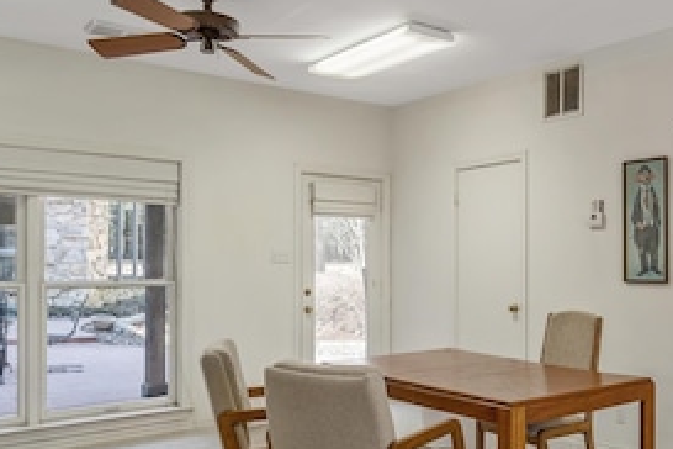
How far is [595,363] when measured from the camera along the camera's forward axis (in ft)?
11.7

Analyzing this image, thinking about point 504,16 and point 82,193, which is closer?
point 504,16

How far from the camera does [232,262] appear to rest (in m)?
5.71

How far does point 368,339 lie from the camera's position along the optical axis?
6.33 m

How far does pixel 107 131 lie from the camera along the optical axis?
5.34 metres

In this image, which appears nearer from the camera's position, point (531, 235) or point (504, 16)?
point (504, 16)

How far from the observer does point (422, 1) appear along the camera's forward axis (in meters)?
3.95

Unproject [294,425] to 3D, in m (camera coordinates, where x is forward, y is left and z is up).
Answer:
(2.51, 0.13, -0.71)

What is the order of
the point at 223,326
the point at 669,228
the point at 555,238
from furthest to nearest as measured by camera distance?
the point at 223,326 > the point at 555,238 > the point at 669,228

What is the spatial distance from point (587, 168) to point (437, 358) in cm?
172

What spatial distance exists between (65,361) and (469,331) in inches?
113

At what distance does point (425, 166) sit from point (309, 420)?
3.88m

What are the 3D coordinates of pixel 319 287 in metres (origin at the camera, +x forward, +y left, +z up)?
(6.13, 0.11, -0.55)

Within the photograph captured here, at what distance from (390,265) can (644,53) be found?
3.00 metres

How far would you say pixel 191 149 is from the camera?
221 inches

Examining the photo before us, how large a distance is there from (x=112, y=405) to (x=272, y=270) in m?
1.49

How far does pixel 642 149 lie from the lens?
13.7 ft

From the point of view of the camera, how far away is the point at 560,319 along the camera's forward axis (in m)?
3.91

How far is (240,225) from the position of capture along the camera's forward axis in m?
5.75

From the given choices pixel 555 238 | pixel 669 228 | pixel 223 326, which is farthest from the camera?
pixel 223 326

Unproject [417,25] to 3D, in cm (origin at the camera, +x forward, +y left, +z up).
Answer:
(426, -51, 116)

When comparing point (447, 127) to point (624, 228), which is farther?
point (447, 127)

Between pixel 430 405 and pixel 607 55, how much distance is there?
277cm
